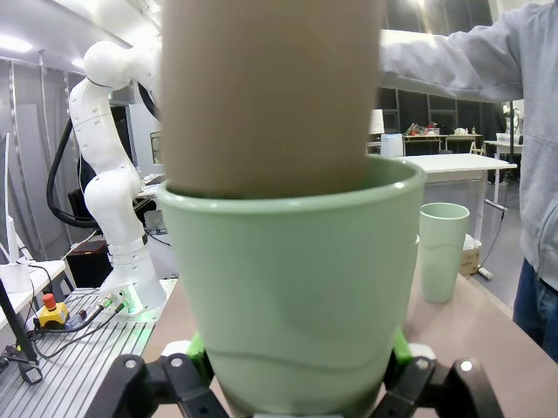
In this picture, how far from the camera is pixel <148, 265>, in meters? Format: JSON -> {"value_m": 0.82}
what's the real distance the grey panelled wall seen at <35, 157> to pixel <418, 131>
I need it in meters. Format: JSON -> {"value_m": 7.15}
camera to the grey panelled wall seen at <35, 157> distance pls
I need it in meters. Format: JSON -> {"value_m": 3.16}
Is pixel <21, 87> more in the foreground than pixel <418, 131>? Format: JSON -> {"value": true}
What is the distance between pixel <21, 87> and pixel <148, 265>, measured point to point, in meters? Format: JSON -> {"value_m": 3.85}
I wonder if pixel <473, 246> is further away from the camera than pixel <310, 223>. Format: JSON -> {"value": true}
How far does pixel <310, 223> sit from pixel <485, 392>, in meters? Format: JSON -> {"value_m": 0.08}
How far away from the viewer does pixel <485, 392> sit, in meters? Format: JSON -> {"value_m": 0.07}
